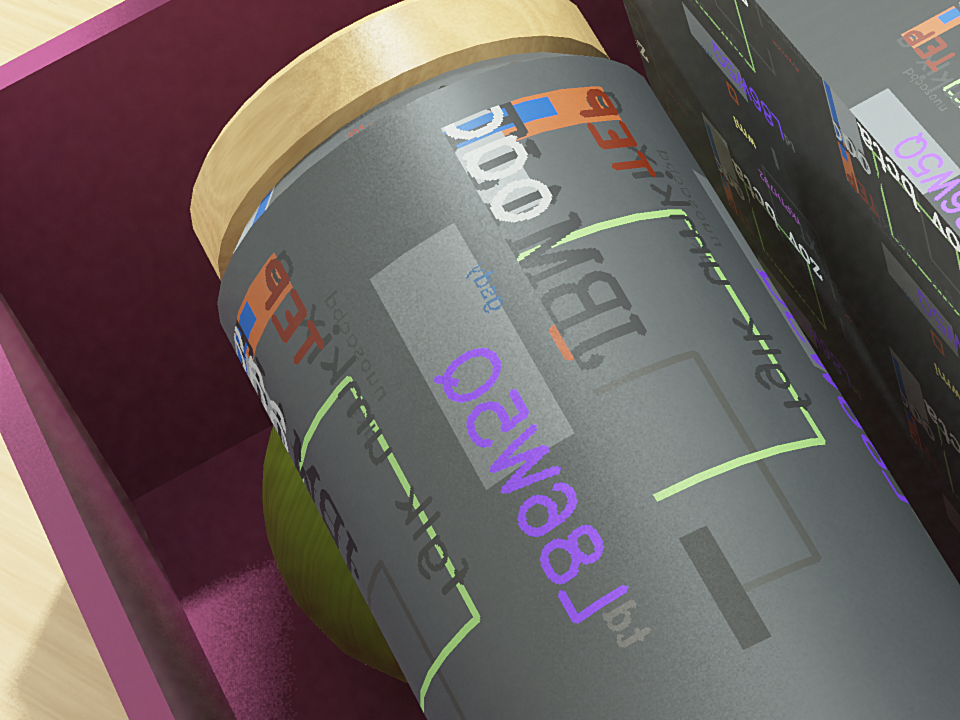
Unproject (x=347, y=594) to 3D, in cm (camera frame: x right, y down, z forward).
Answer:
(-2.4, 4.2, 49.9)

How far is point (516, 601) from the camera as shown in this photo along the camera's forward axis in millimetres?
398

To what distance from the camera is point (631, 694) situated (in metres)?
0.387

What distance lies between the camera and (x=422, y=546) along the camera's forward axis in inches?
16.11

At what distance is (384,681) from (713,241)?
0.520 ft

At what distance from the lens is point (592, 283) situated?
410mm

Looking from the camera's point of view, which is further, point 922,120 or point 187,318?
point 187,318

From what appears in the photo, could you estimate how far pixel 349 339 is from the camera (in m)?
0.418

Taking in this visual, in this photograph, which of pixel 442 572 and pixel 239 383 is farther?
pixel 239 383

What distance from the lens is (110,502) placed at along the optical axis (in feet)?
1.736

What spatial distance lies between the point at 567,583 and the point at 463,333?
0.137 ft

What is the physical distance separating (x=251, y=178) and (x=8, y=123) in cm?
9.6

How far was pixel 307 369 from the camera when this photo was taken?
0.426m

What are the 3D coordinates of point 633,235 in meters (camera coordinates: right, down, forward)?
(0.023, -0.019, 0.416)

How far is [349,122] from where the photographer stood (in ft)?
1.410

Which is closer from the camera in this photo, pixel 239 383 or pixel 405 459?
pixel 405 459

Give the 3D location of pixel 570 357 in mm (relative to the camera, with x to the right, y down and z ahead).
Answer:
(13, 0, 404)

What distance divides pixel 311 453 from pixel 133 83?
0.121 meters

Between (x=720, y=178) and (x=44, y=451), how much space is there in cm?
14.3

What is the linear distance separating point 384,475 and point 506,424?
23 mm

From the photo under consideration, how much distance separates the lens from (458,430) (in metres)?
0.406
